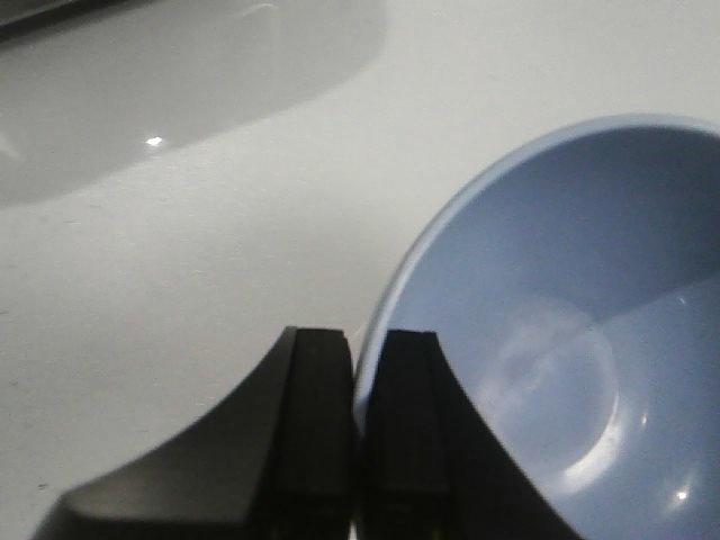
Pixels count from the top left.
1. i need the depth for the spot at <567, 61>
around 32.7 centimeters
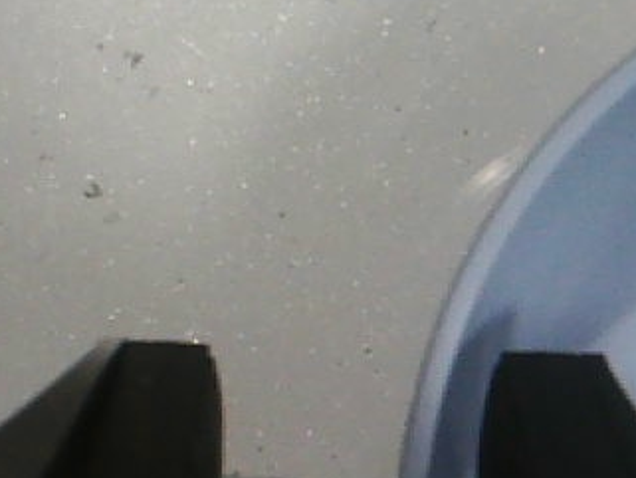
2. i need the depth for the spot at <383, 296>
around 16.0 centimeters
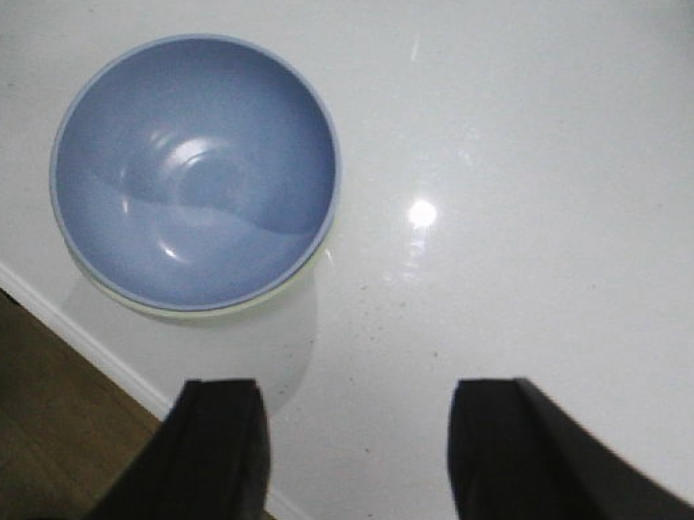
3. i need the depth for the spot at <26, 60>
around 43.4 centimeters
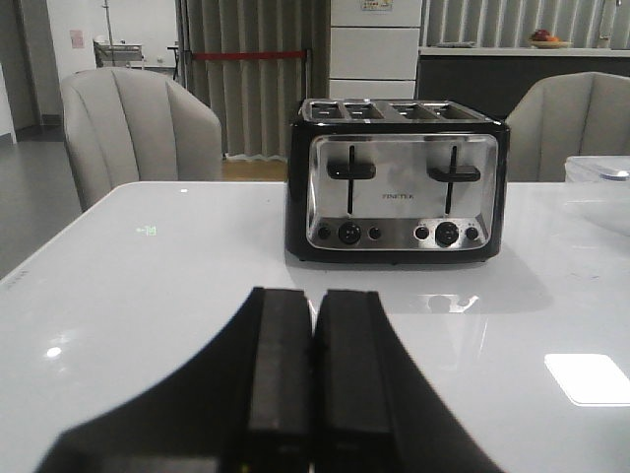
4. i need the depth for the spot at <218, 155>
around 157.2 centimeters
